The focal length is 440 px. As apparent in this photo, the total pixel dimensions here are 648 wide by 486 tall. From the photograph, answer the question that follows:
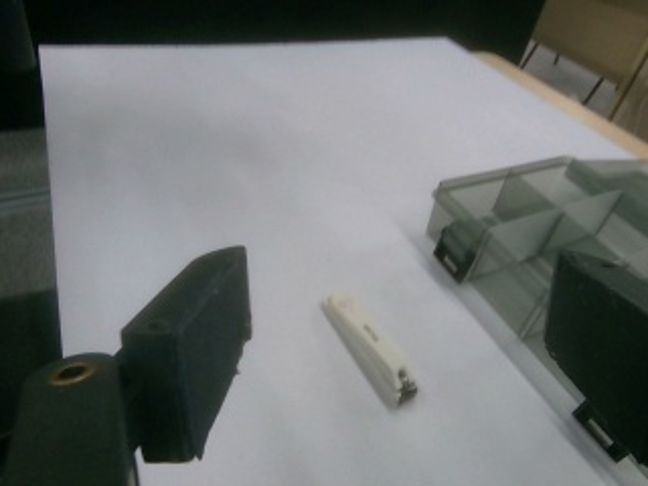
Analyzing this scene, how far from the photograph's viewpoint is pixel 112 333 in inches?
8.64

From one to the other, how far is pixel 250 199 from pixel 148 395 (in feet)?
0.806

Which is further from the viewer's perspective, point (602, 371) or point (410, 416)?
point (410, 416)

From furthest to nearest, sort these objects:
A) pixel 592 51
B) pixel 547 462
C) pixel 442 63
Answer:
pixel 592 51 → pixel 442 63 → pixel 547 462

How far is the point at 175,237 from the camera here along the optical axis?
27.2 centimetres

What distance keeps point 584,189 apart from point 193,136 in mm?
302

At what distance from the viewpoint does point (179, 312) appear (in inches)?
2.78

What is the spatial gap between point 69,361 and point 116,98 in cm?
37.7

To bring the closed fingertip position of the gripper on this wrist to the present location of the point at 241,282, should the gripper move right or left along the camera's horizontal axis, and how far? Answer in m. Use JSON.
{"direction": "left", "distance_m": 0.034}

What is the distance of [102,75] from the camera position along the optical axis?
16.36 inches

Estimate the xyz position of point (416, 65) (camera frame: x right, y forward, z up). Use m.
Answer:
(0.113, 0.527, 0.216)

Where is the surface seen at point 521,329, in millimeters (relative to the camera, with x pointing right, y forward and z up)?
(108, 233, -47)

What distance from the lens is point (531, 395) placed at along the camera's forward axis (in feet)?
0.698

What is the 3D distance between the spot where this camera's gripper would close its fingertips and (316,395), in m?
0.114

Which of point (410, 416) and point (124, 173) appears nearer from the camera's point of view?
point (410, 416)

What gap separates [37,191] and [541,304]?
138.8 centimetres

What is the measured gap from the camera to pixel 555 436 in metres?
0.198

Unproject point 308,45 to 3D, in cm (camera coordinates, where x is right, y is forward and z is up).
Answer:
(-1.7, 53.3, 23.8)

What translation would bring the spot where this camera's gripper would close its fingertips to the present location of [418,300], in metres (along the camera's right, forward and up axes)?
(0.037, 0.141, -0.027)

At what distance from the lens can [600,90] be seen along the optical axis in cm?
229.7

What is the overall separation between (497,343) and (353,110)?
0.889 ft

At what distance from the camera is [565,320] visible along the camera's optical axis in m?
0.085

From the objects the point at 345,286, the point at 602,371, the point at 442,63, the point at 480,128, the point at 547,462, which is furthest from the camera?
the point at 442,63

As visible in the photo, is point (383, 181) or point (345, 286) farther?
point (383, 181)

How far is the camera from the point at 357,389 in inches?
8.17

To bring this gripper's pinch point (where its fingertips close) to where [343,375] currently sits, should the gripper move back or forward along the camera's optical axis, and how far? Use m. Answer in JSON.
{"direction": "forward", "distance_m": 0.101}

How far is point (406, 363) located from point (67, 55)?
1.408 feet
